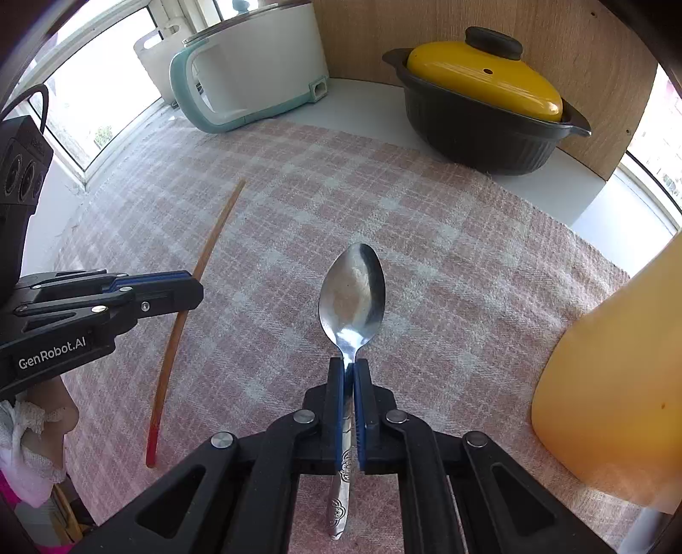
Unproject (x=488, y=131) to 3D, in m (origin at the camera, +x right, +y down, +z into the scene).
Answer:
(0.103, -0.118, 0.139)

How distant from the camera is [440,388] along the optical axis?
0.14m

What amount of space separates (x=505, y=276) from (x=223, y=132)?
0.35m

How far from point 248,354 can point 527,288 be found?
19.2 cm

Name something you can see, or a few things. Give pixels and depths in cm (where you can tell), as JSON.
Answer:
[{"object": "yellow lid", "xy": [483, 79]}, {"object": "wooden panel", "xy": [554, 38]}, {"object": "spoon", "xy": [353, 293], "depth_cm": 13.1}, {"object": "teal-and-white appliance", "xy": [247, 76]}]

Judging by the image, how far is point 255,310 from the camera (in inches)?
6.60

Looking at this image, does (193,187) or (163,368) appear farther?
(193,187)

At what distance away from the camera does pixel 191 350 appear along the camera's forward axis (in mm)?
164

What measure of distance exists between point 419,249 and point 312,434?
134 mm

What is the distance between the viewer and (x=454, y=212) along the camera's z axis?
6.92 inches

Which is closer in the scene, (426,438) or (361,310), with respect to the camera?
(426,438)

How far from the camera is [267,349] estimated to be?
157 millimetres

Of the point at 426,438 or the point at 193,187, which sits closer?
the point at 426,438

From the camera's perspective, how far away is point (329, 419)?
0.08 metres

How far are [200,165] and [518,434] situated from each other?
38.5 cm

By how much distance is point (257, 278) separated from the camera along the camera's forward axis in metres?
0.18

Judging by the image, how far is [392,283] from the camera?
6.36 inches

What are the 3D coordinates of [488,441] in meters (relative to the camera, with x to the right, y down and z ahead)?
(0.044, 0.044, 0.063)
